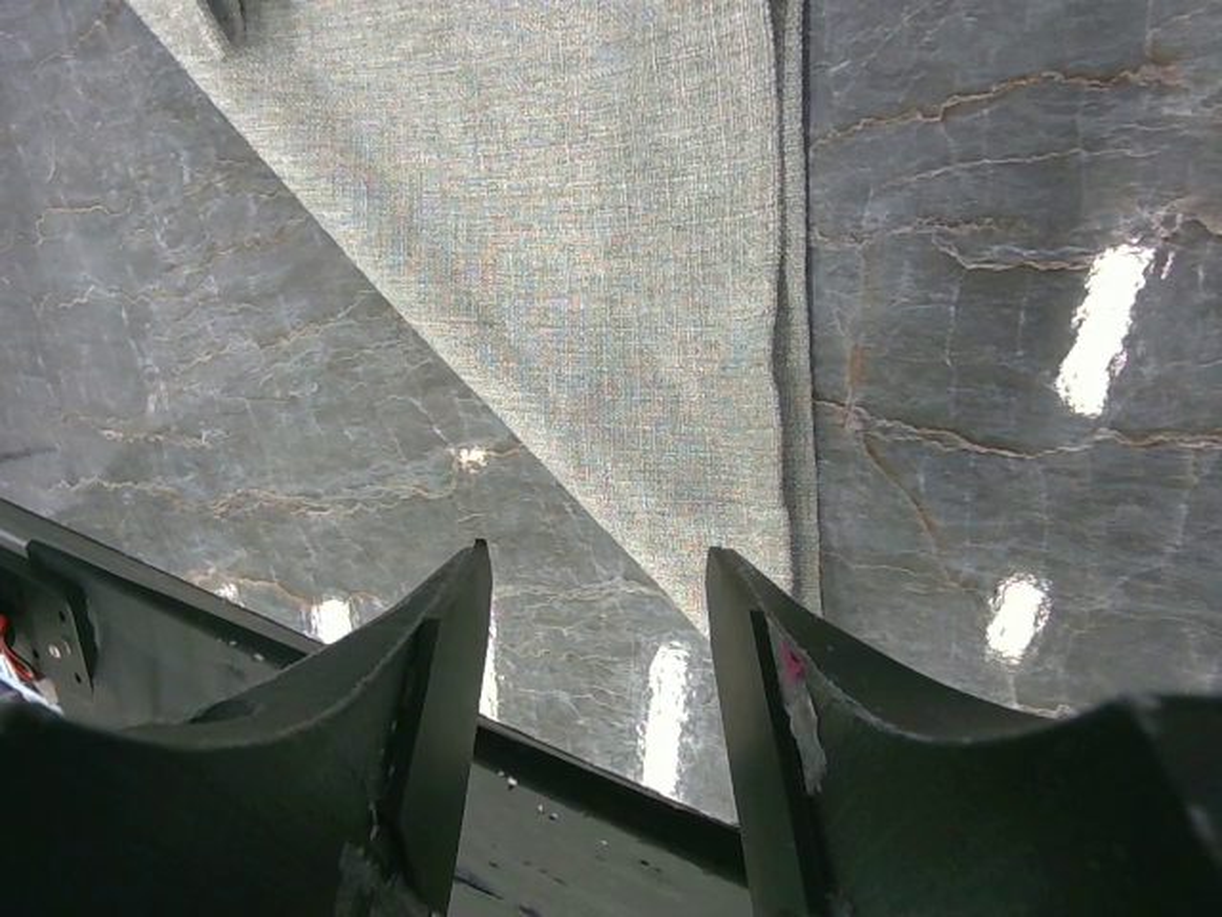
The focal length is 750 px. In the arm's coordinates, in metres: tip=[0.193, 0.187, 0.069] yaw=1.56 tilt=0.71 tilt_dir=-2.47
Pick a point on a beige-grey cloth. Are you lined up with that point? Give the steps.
Beige-grey cloth: at (554, 176)
Going straight down, the gripper lands at: (703, 476)
Error right in the picture ≈ -0.041 m
Error up in the picture ≈ 0.076 m
Picture right, in the arm's axes = (cos(yaw), sin(yaw)) = (cos(1.56), sin(1.56)) = (0.011, 1.000)
Picture up, in the arm's axes = (-sin(yaw), cos(yaw)) = (-1.000, 0.011)
Move = error right × picture right + error up × picture up = -0.041 × (0.011, 1.000) + 0.076 × (-1.000, 0.011) = (-0.076, -0.040) m
New position = tip + move = (0.193, 0.187) + (-0.076, -0.040) = (0.117, 0.147) m
Length of the move = √((-0.076)² + (-0.040)²) = 0.086 m
Lined up (within 0.02 m)? 0.086 ≥ 0.02, so no
